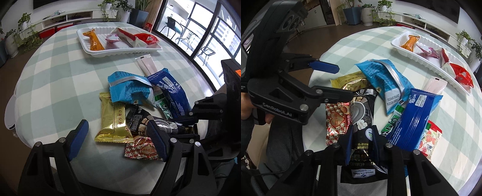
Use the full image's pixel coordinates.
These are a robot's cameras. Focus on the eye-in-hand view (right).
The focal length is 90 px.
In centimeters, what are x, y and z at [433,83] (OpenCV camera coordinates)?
(15.2, -4.5, 14.9)

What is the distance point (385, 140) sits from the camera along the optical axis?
0.281 ft

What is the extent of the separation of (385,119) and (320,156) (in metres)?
0.109

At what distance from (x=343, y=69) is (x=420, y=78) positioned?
0.181 meters

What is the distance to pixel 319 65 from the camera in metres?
0.144

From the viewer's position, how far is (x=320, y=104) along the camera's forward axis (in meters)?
0.168

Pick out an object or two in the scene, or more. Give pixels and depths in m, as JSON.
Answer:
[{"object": "strawberry-print packet", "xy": [431, 140], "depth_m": 0.102}, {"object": "black snack bag", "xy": [363, 108], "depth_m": 0.123}]

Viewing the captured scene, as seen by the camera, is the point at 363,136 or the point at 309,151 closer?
the point at 309,151

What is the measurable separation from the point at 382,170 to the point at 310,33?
148.94 inches

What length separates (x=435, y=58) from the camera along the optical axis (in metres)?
0.203

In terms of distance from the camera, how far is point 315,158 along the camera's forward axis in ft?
0.210

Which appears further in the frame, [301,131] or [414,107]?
[301,131]

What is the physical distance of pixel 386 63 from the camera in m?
0.133

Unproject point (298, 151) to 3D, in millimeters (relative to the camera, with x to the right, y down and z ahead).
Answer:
(-125, 92, 133)

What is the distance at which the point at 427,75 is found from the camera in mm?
175

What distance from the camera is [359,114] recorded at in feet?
0.388

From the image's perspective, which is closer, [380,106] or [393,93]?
[393,93]
